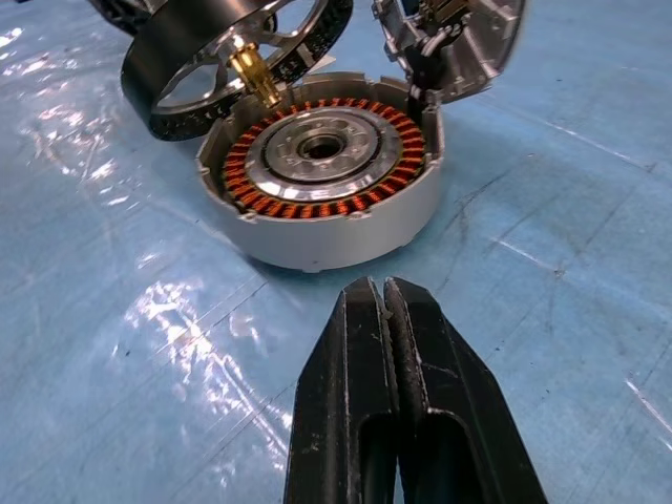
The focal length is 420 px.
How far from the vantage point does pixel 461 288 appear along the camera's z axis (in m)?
0.143

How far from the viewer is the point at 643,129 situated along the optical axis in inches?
7.06

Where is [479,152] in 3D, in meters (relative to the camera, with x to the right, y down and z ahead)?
(0.066, -0.045, 0.184)

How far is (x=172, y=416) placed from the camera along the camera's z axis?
127 millimetres

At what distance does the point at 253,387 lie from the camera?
130 millimetres

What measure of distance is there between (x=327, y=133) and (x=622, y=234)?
115 millimetres

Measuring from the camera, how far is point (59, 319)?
157 mm

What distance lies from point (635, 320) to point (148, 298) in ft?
0.547

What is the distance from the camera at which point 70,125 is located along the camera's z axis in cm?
25.0

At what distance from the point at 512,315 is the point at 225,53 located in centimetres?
13.4

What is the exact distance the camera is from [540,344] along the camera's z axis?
0.414 feet

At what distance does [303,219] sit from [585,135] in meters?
0.139

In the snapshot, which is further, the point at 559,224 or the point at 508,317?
the point at 559,224

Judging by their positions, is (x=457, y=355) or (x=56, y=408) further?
(x=56, y=408)

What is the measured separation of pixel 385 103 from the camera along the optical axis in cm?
17.4

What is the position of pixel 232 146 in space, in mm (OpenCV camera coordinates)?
(-40, -44, 169)

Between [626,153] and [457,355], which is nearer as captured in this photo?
[457,355]

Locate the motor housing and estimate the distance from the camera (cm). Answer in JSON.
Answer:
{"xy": [320, 174], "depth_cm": 14.8}
